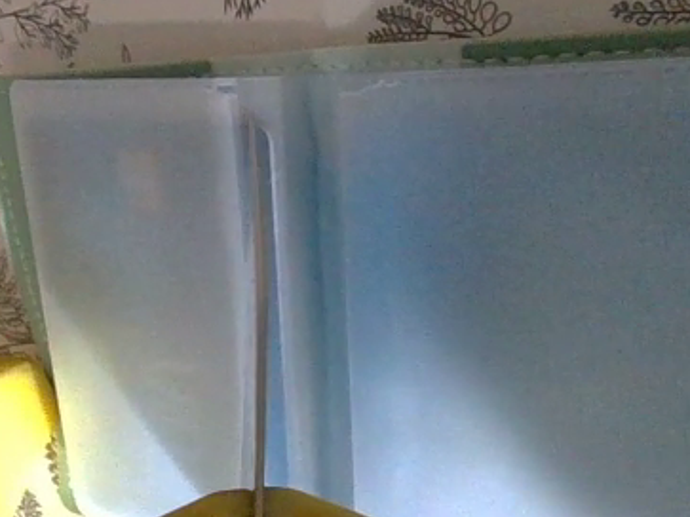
Prompt: What's the depth of the point at (569, 365) in this frame? I need it in millimetres. No need to be exact.
Response: 102

Prompt: i need the depth for the thin credit card near (261, 362)
I need it in millimetres. No need to be exact.
Response: 121

Prompt: What is the depth value of the point at (14, 181)? I need it in millimetres. No need to be exact.
Response: 148

